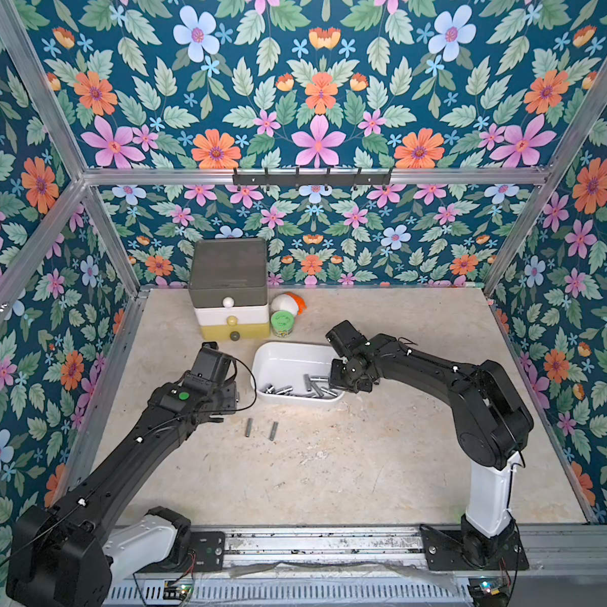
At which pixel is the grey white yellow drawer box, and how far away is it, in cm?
(228, 286), 94.2 cm
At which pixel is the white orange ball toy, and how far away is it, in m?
(289, 302), 1.121 m
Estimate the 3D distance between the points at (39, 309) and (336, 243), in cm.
80.1
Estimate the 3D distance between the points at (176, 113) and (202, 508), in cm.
88.7
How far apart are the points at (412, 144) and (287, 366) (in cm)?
64.7
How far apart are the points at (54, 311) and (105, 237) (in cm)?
30.1
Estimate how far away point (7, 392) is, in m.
0.746
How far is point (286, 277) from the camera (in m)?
1.237
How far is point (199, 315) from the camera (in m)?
1.007
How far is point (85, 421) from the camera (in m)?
0.990
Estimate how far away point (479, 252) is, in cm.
116.8
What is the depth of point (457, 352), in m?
1.076
